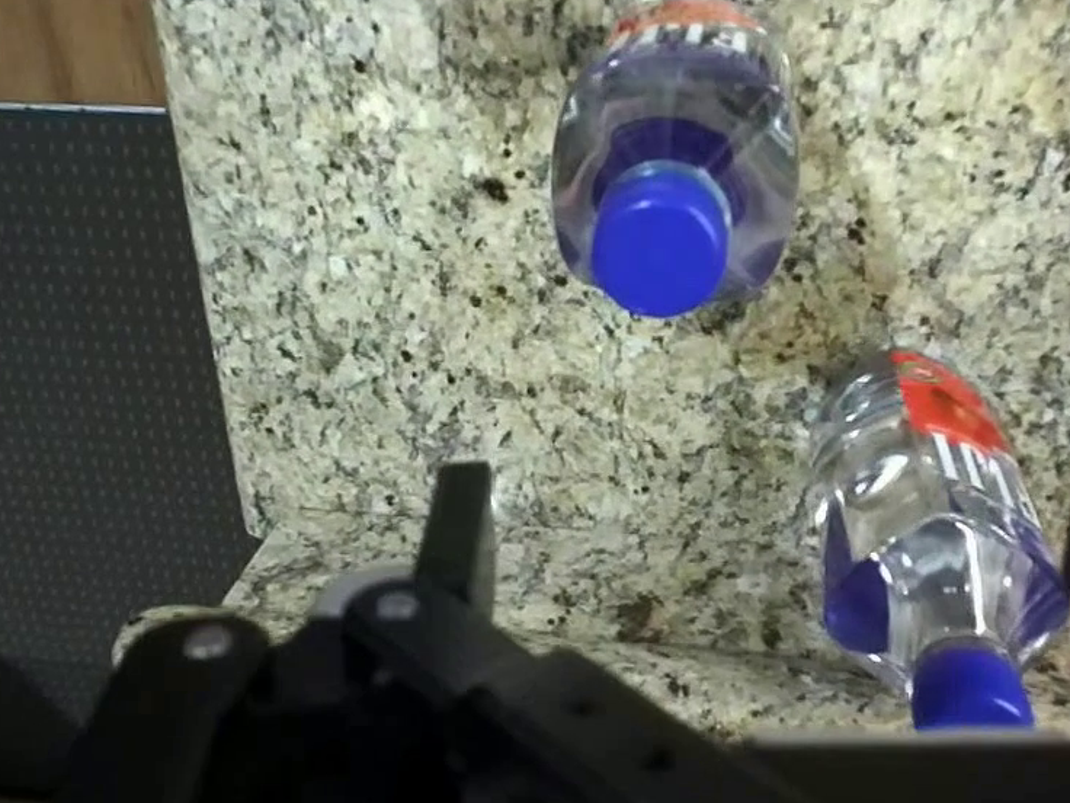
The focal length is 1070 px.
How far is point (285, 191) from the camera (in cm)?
43.1
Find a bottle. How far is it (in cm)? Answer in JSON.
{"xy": [676, 125], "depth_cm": 24.4}
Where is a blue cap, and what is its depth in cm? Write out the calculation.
Position in the image: (663, 234)
Endpoints: (652, 316), (667, 166)
Size in pixels = √((667 - 652)² + (316 - 166)²) = 151 px
Real size ≈ 3.2 cm
Depth = focal length × real size / size in pixels = 1070 × 3.2 / 151 = 22.7 cm
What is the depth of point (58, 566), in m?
1.691
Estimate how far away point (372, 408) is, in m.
0.472
